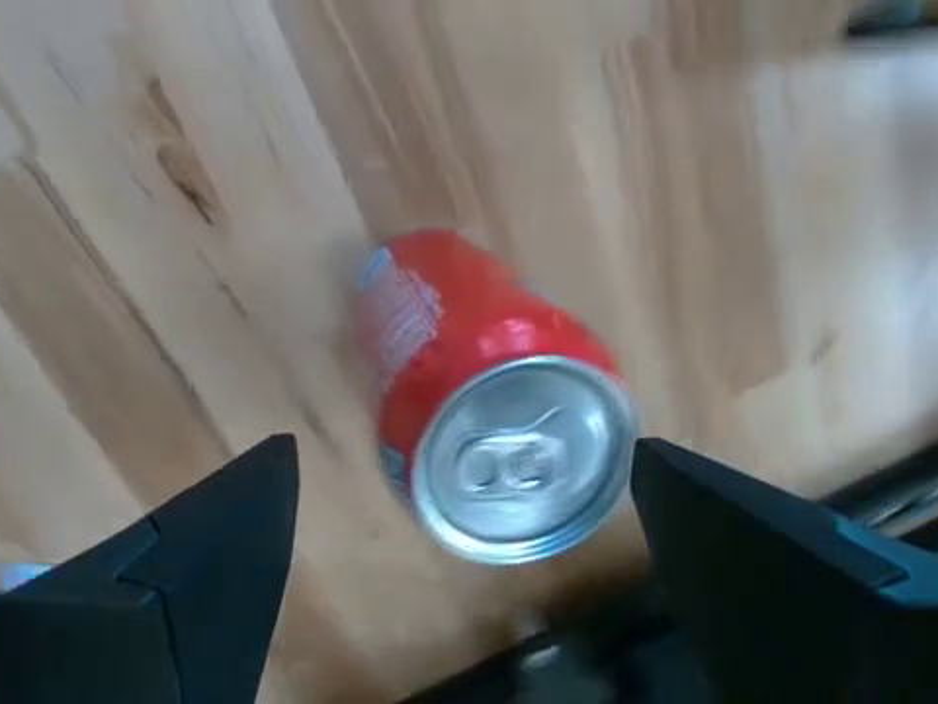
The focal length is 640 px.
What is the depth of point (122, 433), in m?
0.251
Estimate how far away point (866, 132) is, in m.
0.271
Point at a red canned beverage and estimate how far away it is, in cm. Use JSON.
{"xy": [509, 413], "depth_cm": 14.3}
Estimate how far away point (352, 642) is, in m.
0.314
